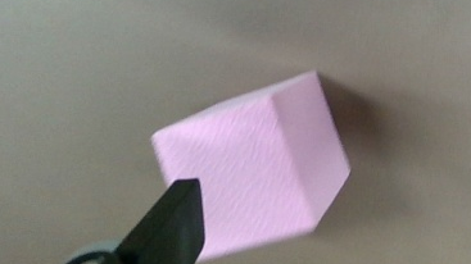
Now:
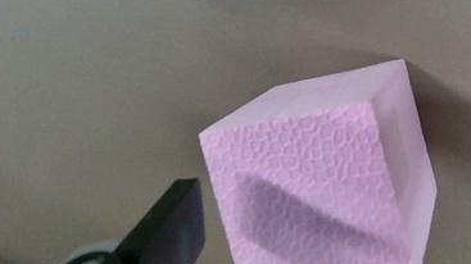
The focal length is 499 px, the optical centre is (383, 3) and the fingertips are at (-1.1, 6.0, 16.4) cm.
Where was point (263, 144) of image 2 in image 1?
[201, 137]
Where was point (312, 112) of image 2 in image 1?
[234, 110]
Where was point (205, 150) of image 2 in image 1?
[159, 147]
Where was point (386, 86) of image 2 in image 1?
[299, 93]
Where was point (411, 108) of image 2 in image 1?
[321, 107]
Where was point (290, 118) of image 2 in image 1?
[219, 116]
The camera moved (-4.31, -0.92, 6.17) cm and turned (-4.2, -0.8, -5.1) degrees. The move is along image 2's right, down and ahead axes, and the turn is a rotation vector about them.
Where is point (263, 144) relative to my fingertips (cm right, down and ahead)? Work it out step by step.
Same point in image 1: (201, 137)
Lens distortion: small
Corrected for the turn = (201, 137) rotated by (4.2, 0.8, 5.1) degrees = (202, 82)
Shift in y = 82 - 144 = -62 px
Pixels from centre = 82 - 3 = 79 px
Depth = (focal length × move down - pixels from centre × move ahead) / shift = (499 × (-0.92) - 79 × 6.17) / (-62) = (-459.08 - 487.43) / (-62) = -946.51 / (-62) = 15.3 cm
Right of the camera = (x - centre x) × depth / focal length = (263 - 383) × 15.3 / 499 = -3.7 cm
Down from the camera = (y - centre y) × depth / focal length = (144 - 3) × 15.3 / 499 = 4.3 cm
Offset = (right, down, depth) - fingertips = (-3.7, 4.3, 15.3) - (-1.1, 6.0, 16.4) = (-2.6, -1.7, -1.1) cm
Between the fingers? maybe
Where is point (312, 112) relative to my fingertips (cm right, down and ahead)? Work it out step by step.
Same point in image 1: (234, 110)
Lens distortion: small
Corrected for the turn = (234, 110) rotated by (4.2, 0.8, 5.1) degrees = (236, 59)
Shift in x = 236 - 312 = -76 px
Pixels from centre = 236 - 383 = -147 px
Depth = (focal length × move right - pixels from centre × move ahead) / shift = (499 × (-4.31) - (-147) × 6.17) / (-76) = (-2150.69 - (-906.99)) / (-76) = -1243.7 / (-76) = 16.4 cm
Right of the camera = (x - centre x) × depth / focal length = (312 - 383) × 16.4 / 499 = -2.3 cm
Down from the camera = (y - centre y) × depth / focal length = (112 - 3) × 16.4 / 499 = 3.6 cm
Offset = (right, down, depth) - fingertips = (-2.3, 3.6, 16.4) - (-1.1, 6.0, 16.4) = (-1.2, -2.4, 0.0) cm
Between the fingers? no
